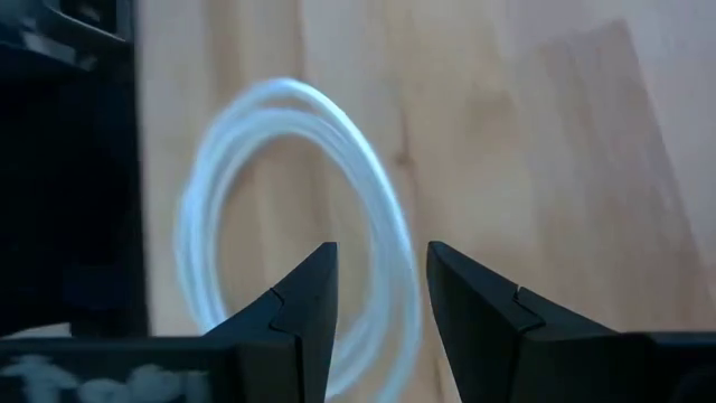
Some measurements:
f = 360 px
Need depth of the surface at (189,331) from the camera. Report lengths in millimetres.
It's about 212 millimetres away.
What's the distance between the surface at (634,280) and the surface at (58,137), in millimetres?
Just about 348 millimetres.
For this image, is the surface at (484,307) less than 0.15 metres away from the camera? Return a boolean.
true
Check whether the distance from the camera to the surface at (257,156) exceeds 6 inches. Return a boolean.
true
